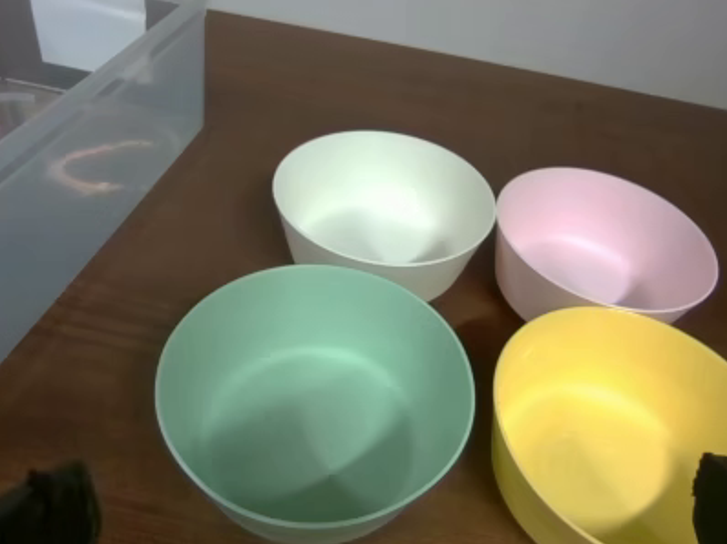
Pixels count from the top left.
Q: depth from camera for the bowl located at 316,376
Use inches. Reply in plain English.
A: The distance between the camera and the bowl located at 316,376 comes out to 10.9 inches.
Q: depth from camera for the container located at 384,201
Use inches. Reply in plain English.
A: The distance between the camera and the container located at 384,201 comes out to 14.7 inches.
Q: Please report the left/right offset of the bowl located at 316,376 from the gripper. Use inches. Reply in plain English.
A: Centering the tool tip on the bowl located at 316,376 calls for a sideways translation of 1.2 inches to the left.
